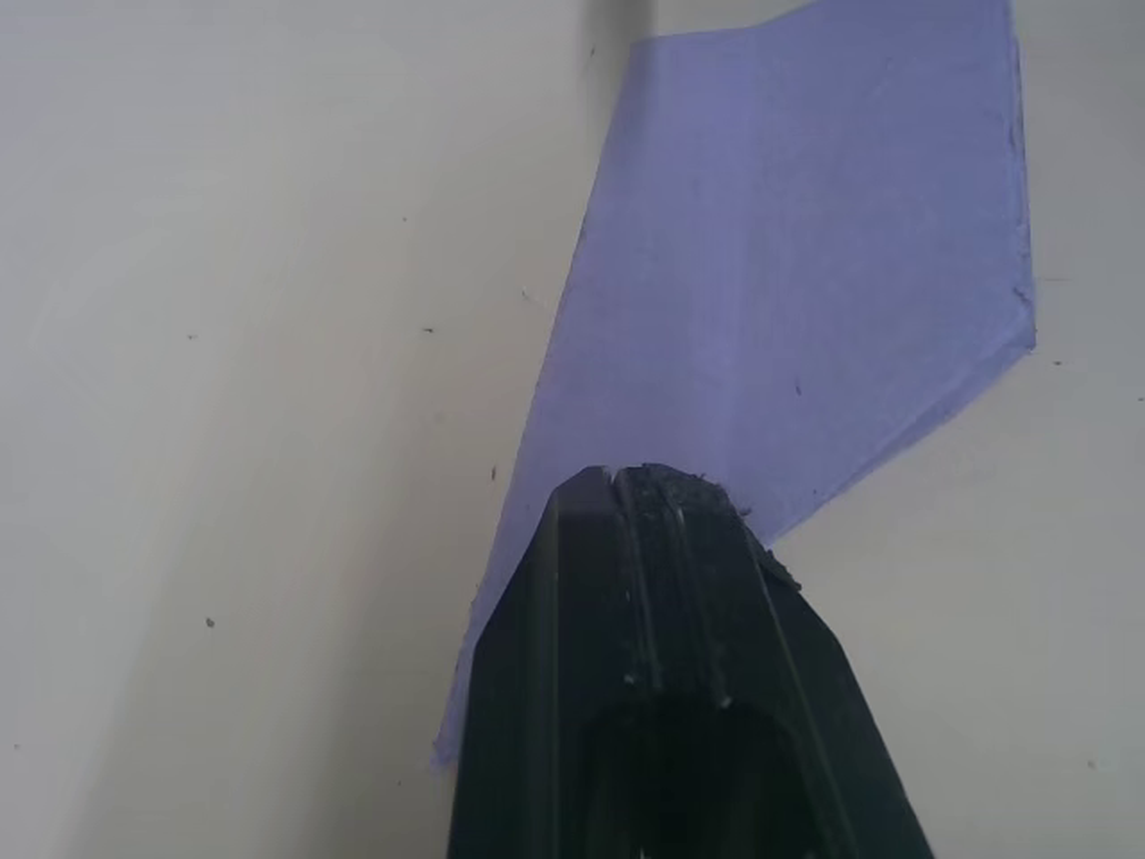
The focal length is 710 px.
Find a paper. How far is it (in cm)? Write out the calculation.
Position in the image: (800, 281)
Endpoints: (553, 331), (920, 436)
Span in pixels = √((920 − 553)² + (436 − 331)²) = 382 px
Actual span ≈ 5.7 cm
Distance = focal length × actual span ÷ span in pixels = 710 × 5.7 ÷ 382 = 10.6 cm
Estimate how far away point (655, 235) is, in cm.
12.3
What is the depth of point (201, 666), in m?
0.100
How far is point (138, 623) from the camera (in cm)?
10.4
